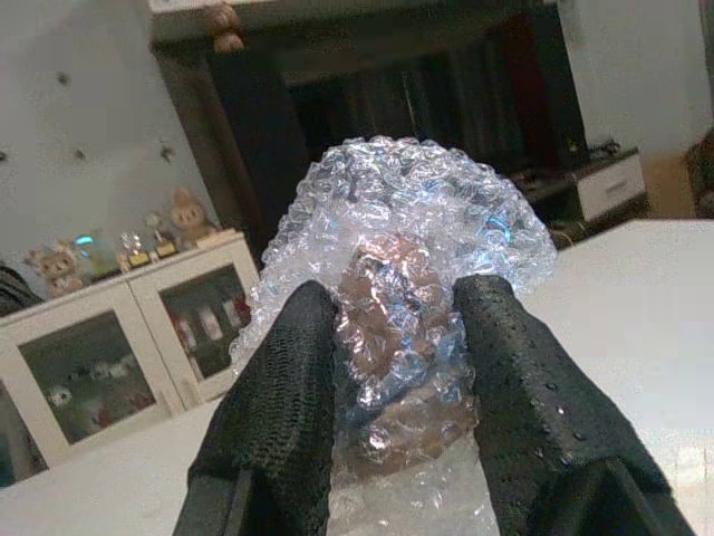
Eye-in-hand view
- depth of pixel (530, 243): 5 in
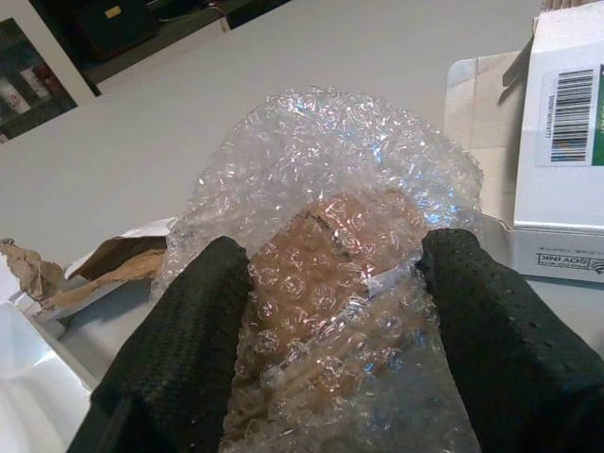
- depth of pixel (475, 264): 3 in
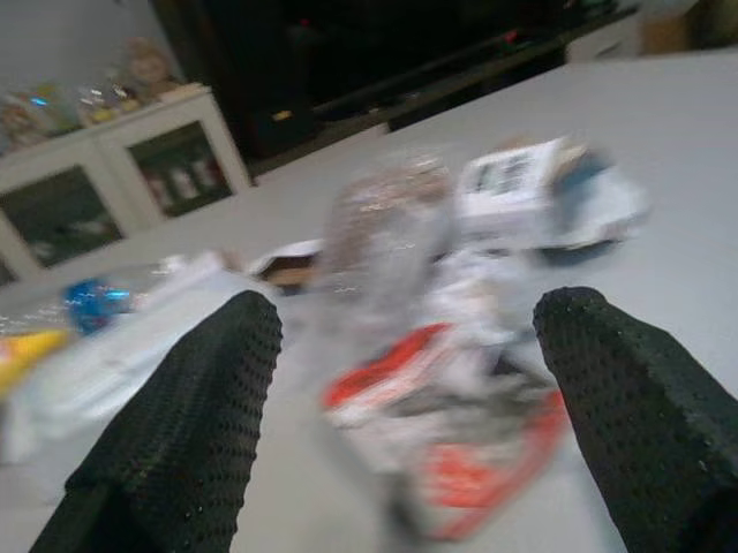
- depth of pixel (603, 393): 3 in
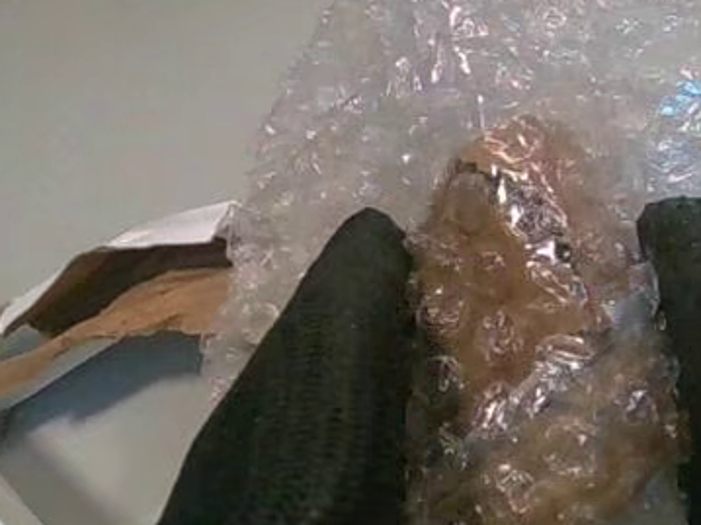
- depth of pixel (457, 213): 4 in
